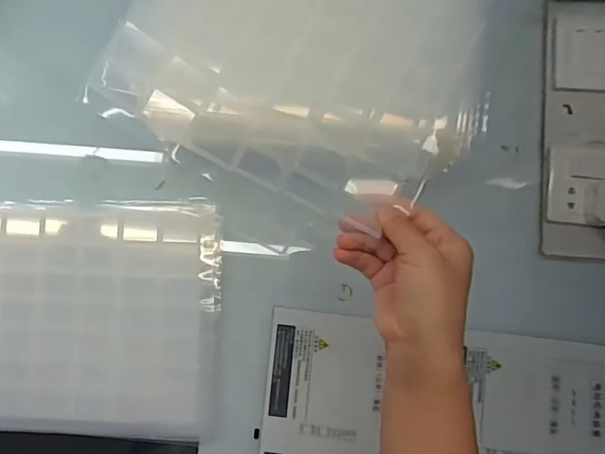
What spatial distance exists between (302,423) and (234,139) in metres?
0.312

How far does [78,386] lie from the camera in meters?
0.452

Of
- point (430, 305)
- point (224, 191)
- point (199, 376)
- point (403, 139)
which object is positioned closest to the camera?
point (430, 305)

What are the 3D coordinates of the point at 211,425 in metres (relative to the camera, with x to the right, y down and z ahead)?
(-0.097, 0.211, 0.484)

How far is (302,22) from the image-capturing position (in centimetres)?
42.2

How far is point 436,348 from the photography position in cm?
33.8

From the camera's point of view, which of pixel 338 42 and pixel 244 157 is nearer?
pixel 244 157

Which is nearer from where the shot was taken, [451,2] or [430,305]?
[430,305]

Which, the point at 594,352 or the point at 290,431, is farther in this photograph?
the point at 594,352

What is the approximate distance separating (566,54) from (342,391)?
463 millimetres

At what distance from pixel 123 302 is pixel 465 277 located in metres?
0.319

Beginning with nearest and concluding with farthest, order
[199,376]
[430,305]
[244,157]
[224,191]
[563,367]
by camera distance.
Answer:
[430,305] → [244,157] → [199,376] → [563,367] → [224,191]

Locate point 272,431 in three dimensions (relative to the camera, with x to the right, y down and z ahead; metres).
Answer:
(-0.035, 0.219, 0.500)

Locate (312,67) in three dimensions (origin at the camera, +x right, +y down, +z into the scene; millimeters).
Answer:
(4, -131, 416)

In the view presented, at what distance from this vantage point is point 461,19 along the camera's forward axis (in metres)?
0.442

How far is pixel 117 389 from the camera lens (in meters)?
0.459

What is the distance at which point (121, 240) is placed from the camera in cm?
47.6

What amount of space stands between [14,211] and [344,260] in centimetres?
35.2

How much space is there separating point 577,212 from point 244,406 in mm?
431

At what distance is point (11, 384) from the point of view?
17.40 inches

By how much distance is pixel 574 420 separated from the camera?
549mm

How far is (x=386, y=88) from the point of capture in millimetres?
424

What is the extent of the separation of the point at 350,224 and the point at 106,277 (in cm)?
26.0
